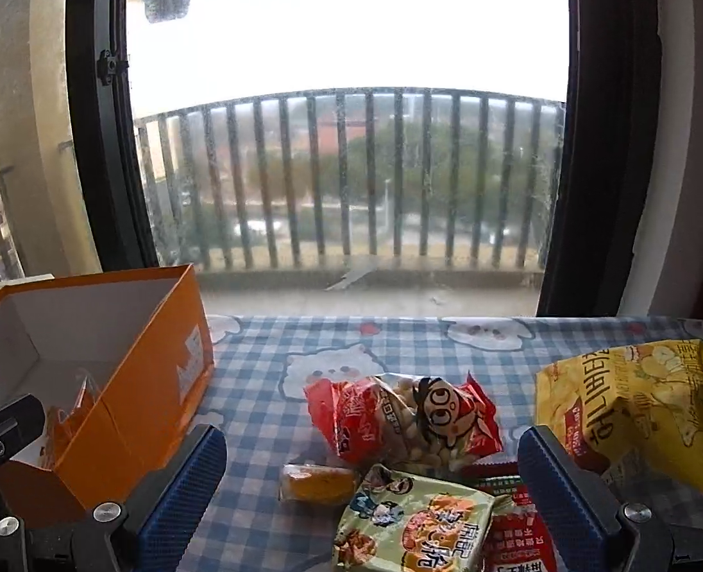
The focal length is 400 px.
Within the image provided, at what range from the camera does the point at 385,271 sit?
0.680 metres

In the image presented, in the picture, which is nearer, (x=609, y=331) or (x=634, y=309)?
(x=609, y=331)

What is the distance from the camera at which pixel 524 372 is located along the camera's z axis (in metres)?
0.364

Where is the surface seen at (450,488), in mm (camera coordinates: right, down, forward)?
(62, 128, 221)

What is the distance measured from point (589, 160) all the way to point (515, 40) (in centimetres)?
21.3

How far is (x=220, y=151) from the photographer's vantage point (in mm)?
598

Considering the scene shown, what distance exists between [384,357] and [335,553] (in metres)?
0.227

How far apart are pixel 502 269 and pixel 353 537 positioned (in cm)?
55.5

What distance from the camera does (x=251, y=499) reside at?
0.825 feet

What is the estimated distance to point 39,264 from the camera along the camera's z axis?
200.9 cm

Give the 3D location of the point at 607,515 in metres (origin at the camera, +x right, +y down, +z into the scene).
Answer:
(0.054, 0.047, 0.060)

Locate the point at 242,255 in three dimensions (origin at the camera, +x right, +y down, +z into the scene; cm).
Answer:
(-19.3, -5.6, 68.4)

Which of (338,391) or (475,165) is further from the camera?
(475,165)

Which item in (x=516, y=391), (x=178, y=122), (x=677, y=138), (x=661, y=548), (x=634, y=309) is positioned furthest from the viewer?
(x=178, y=122)

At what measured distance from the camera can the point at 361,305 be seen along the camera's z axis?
2.342 ft

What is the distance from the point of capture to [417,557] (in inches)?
6.99

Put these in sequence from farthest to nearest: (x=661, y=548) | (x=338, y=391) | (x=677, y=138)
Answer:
(x=677, y=138) > (x=338, y=391) > (x=661, y=548)

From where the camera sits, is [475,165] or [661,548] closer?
[661,548]

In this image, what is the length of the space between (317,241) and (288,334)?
259 millimetres

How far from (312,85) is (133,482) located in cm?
54.8

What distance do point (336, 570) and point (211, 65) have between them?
2.139ft

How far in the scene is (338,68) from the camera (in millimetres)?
525

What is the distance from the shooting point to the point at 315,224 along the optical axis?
64.9cm
